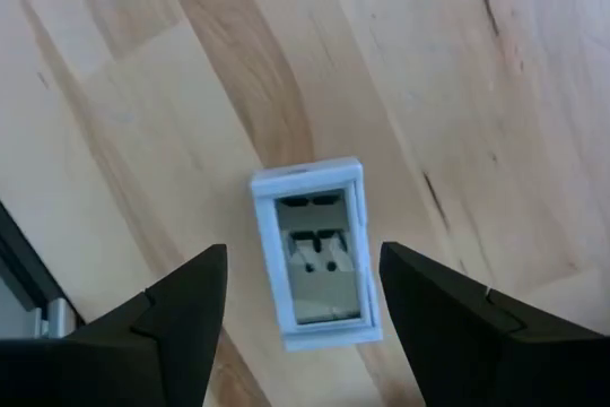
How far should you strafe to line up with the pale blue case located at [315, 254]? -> 0.2 centimeters to the right.
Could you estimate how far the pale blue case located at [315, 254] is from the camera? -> 12.2 centimeters.
